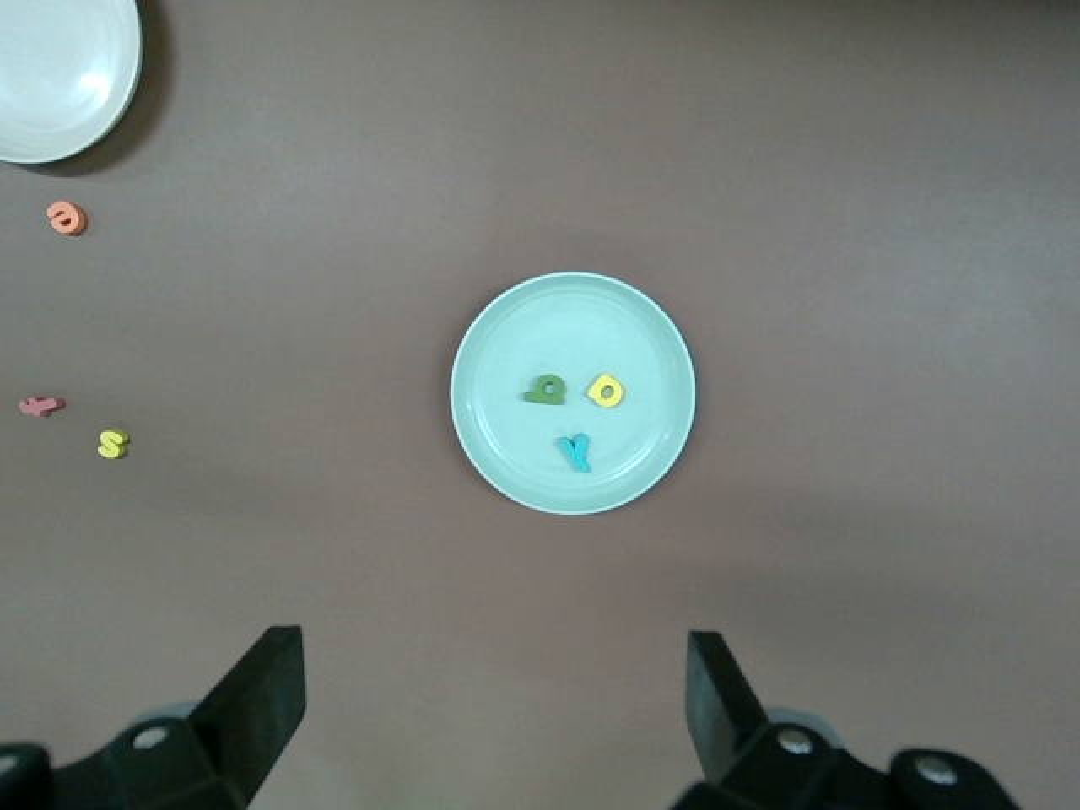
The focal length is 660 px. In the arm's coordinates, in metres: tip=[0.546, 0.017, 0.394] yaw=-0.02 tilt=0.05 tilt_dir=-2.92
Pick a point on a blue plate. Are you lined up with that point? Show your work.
Blue plate: at (586, 454)
Spot straight below the gripper: (547, 419)
Gap right in the image ≈ 0.033 m
Gap up in the image ≈ -0.030 m
Image right, in the arm's axes = (cos(yaw), sin(yaw)) = (cos(-0.02), sin(-0.02)) = (1.000, -0.020)
Image up, in the arm's axes = (-sin(yaw), cos(yaw)) = (0.020, 1.000)
Move = gap right * image right + gap up * image up = 0.033 * (1.000, -0.020) + (-0.030) * (0.020, 1.000) = (0.032, -0.031) m
Target = tip + move = (0.546, 0.017) + (0.032, -0.031) = (0.578, -0.014) m
Distance to move = sqrt(0.032^2 + (-0.031)^2) = 0.045 m
Lined up (within 0.02 m)? 0.045 >= 0.02, so no
